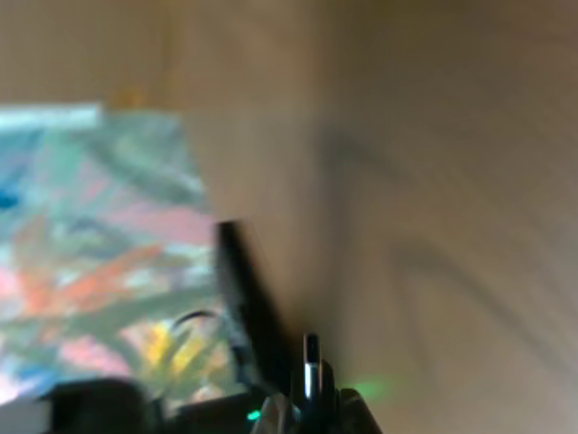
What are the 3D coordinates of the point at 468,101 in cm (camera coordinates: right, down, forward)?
(6.1, -3.9, 18.0)

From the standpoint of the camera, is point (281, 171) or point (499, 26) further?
point (281, 171)

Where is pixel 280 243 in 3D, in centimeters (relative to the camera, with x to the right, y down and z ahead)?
(-0.6, 1.9, 38.2)

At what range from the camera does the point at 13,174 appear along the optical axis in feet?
2.634

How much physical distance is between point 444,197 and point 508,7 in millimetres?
68

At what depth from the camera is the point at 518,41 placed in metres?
0.157

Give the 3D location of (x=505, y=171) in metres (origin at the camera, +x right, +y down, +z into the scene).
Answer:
(0.069, -0.014, 0.167)

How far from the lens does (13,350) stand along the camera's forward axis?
1.027 metres

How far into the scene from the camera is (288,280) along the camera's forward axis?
375 mm

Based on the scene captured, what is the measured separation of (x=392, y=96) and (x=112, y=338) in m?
1.013

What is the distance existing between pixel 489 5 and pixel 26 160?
0.774 meters

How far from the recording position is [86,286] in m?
0.985

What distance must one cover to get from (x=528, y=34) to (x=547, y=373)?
101 mm

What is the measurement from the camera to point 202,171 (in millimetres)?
625

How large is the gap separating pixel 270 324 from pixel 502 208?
266 millimetres

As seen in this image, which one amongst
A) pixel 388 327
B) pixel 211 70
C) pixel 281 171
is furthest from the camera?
pixel 211 70

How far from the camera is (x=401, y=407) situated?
0.791 ft

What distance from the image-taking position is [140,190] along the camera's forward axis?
888 millimetres

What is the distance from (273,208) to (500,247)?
9.25 inches

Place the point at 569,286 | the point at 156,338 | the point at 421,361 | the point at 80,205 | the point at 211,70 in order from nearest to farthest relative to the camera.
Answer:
the point at 569,286, the point at 421,361, the point at 211,70, the point at 80,205, the point at 156,338

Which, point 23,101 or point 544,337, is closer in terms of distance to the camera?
point 544,337

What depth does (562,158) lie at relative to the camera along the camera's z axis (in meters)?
0.145
